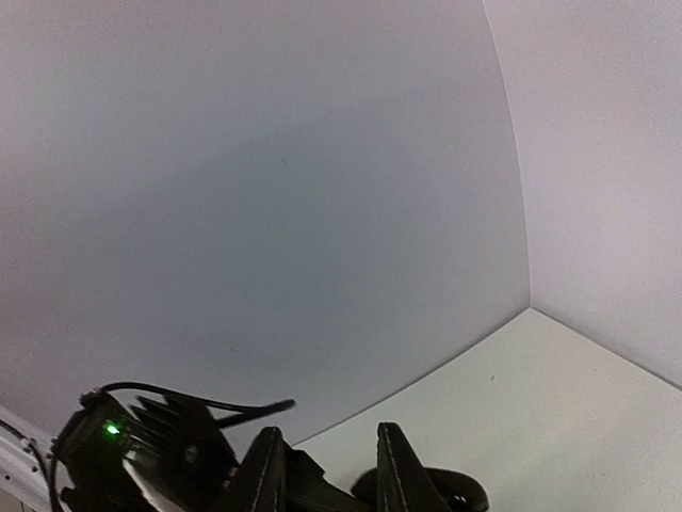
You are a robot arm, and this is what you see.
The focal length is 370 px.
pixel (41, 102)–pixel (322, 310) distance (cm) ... 47.0
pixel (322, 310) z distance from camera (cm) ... 52.4
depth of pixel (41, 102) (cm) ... 31.0
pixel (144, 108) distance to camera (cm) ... 36.4
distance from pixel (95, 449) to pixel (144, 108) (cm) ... 36.1
